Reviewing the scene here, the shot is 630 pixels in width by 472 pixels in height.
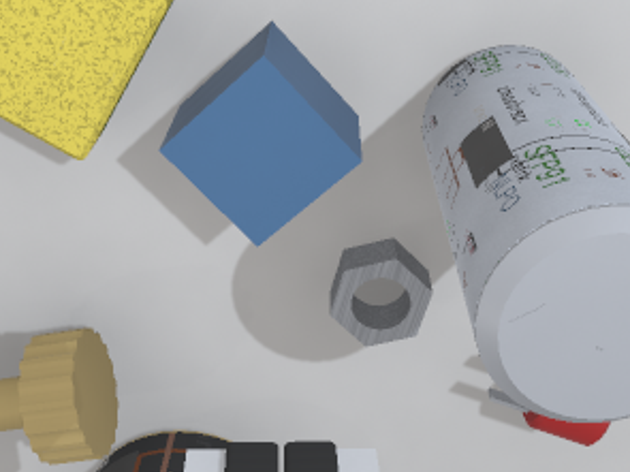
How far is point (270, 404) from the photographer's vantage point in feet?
1.198

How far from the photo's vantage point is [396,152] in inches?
12.53

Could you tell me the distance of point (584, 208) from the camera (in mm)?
186

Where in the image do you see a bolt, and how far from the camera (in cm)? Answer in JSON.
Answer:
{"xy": [48, 398], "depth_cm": 31.3}

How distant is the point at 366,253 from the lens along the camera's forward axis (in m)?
0.327

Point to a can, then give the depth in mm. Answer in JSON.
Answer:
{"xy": [569, 244], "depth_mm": 184}

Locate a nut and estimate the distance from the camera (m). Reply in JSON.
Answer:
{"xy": [387, 315], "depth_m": 0.337}

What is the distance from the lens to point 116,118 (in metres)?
0.314

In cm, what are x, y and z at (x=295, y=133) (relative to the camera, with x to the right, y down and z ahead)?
(-0.6, -3.0, 27.0)

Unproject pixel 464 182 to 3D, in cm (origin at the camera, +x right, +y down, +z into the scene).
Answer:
(3.7, -1.3, 23.3)

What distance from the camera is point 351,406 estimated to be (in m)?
0.365

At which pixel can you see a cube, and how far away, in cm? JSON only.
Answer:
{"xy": [263, 135], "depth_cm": 27.1}

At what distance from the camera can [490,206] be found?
0.690 ft

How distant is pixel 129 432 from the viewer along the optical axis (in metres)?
0.372
